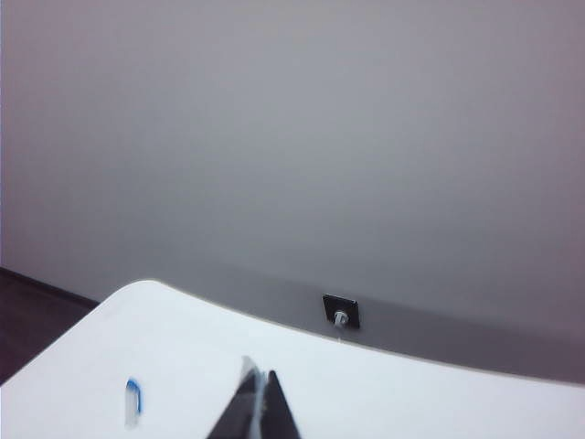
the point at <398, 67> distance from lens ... 587 mm.
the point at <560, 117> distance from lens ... 515 mm.
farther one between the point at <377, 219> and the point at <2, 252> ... The point at <2, 252>.
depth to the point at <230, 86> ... 757 mm.
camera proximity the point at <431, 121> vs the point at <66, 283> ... The point at <431, 121>.
